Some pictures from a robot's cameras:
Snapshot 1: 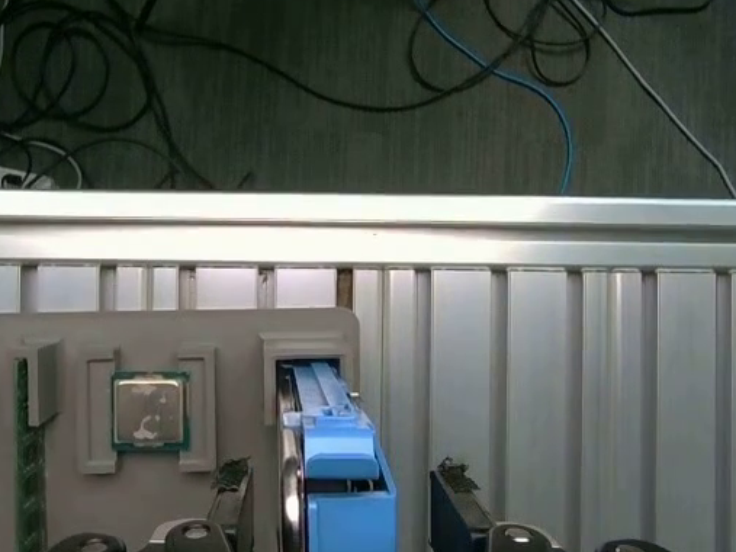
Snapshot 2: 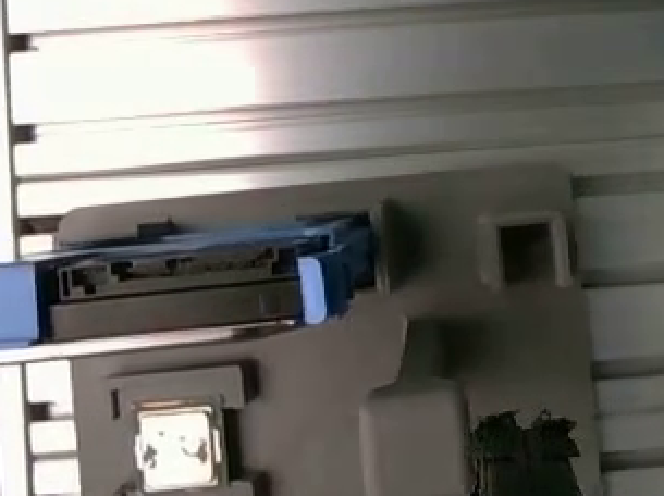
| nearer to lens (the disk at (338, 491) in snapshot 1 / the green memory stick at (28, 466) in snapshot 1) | the disk |
